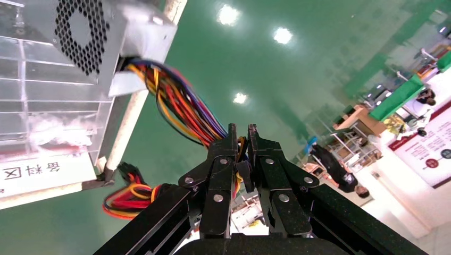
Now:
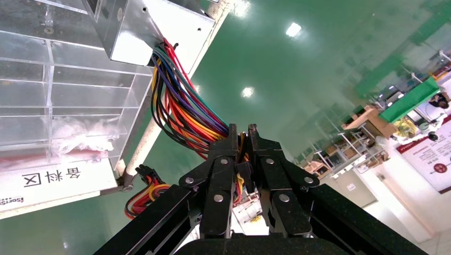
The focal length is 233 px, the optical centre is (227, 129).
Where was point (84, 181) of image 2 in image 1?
[64, 174]
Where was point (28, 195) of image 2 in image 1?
[8, 187]
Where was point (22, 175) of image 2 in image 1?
[3, 169]
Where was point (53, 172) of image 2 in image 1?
[33, 167]
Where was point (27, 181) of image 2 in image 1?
[8, 174]
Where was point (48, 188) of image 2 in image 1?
[28, 181]
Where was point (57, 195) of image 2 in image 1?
[37, 186]
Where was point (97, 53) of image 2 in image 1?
hidden
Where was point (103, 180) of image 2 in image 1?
[83, 173]
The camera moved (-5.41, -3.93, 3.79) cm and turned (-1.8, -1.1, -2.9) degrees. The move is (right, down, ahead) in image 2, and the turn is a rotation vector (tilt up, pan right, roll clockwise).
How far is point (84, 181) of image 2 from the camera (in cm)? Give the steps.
In image 1: (64, 174)
Lens distortion: small
Corrected for the turn = (64, 174) rotated by (1.8, 1.1, 2.9) degrees = (70, 158)
Parallax in y = 158 − 181 = -23 px
Pixels from centre = 158 − 129 = 29 px
Depth = (focal length × move down − pixels from centre × move ahead) / parallax = (233 × (-3.93) − 29 × 3.79) / (-23) = (-915.69 − 109.91) / (-23) = -1025.6 / (-23) = 44.6 cm
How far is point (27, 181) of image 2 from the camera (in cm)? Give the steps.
In image 1: (8, 174)
Lens distortion: small
Corrected for the turn = (8, 174) rotated by (1.8, 1.1, 2.9) degrees = (16, 155)
Parallax in y = 155 − 181 = -26 px
Pixels from centre = 155 − 129 = 26 px
Depth = (focal length × move down − pixels from centre × move ahead) / parallax = (233 × (-3.93) − 26 × 3.79) / (-26) = (-915.69 − 98.54) / (-26) = -1014.23 / (-26) = 39.0 cm
